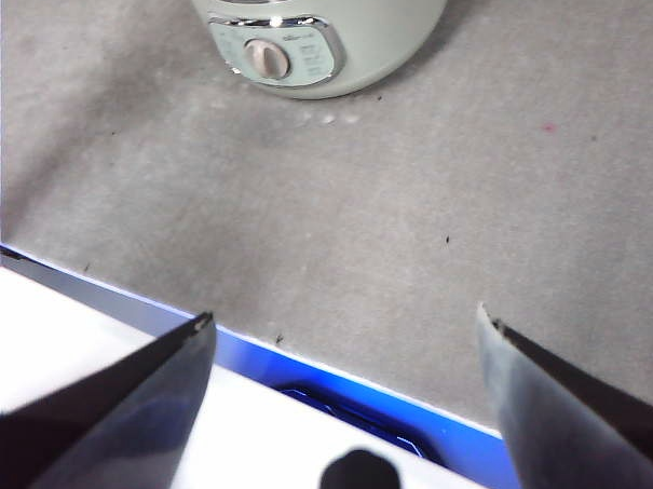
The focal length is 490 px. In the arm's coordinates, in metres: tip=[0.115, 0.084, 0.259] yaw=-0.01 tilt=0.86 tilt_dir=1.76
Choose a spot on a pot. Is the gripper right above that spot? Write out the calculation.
Pot: at (356, 28)
Where the gripper would land: (426, 417)
Gap right in the image: about -0.034 m
Gap up in the image: about 0.291 m
Image right, in the arm's axes = (cos(yaw), sin(yaw)) = (cos(-0.01), sin(-0.01)) = (1.000, -0.010)
Image up, in the arm's axes = (-sin(yaw), cos(yaw)) = (0.010, 1.000)
Move = gap right * image right + gap up * image up = -0.034 * (1.000, -0.010) + 0.291 * (0.010, 1.000) = (-0.031, 0.291) m
Target = tip + move = (0.115, 0.084) + (-0.031, 0.291) = (0.084, 0.375) m
Length of the move = sqrt((-0.031)^2 + 0.291^2) = 0.293 m
Lined up (within 0.02 m)? 0.293 >= 0.02, so no
